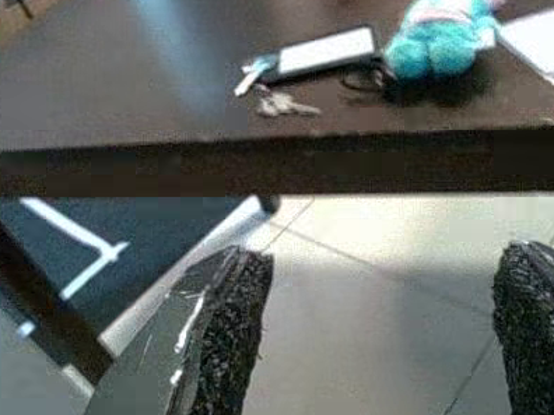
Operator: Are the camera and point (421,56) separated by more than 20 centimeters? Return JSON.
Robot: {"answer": true}
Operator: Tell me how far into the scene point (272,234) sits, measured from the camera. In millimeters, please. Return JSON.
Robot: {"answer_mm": 1276}
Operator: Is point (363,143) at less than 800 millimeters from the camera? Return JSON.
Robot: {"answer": true}
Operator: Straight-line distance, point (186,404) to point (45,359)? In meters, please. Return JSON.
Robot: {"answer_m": 0.671}
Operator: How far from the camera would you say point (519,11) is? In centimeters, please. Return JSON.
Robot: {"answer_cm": 43.0}
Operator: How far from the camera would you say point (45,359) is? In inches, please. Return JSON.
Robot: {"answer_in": 26.6}
